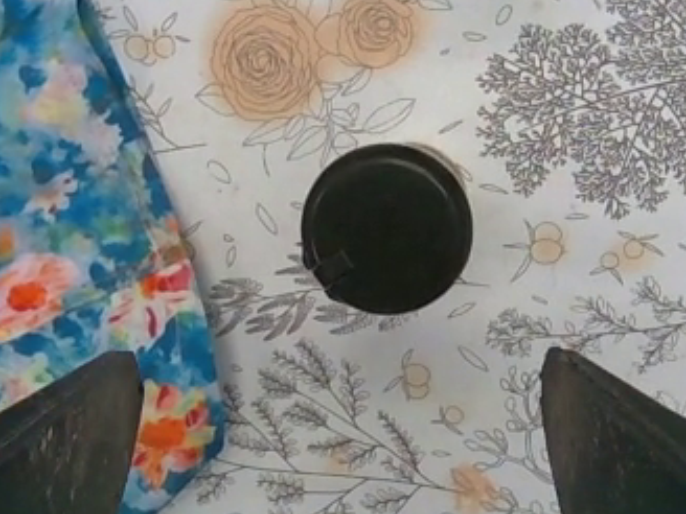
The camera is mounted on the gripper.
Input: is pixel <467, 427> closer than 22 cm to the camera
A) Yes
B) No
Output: B) No
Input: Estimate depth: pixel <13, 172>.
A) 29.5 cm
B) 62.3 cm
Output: A) 29.5 cm
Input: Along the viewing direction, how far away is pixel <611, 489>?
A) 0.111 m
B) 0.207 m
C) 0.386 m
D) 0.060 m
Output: A) 0.111 m
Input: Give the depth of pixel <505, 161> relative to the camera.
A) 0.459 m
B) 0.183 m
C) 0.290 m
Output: C) 0.290 m
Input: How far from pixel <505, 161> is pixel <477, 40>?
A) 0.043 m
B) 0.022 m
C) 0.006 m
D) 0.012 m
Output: A) 0.043 m
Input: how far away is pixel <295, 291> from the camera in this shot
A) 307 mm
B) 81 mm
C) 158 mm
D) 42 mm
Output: A) 307 mm
